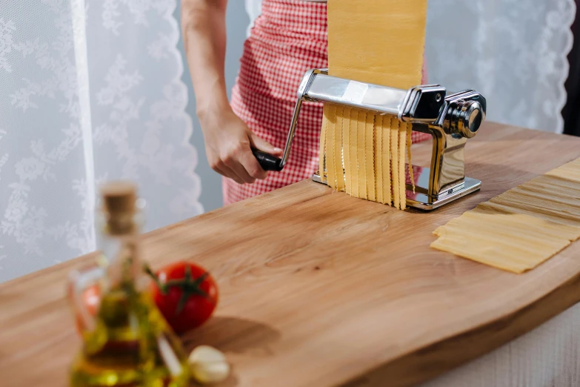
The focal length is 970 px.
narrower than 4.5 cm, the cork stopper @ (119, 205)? Yes.
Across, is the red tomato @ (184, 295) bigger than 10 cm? No.
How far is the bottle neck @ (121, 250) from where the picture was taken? 67.7 cm.
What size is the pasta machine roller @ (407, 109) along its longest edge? 19.4 cm.
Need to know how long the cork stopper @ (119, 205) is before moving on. 3.5 cm.
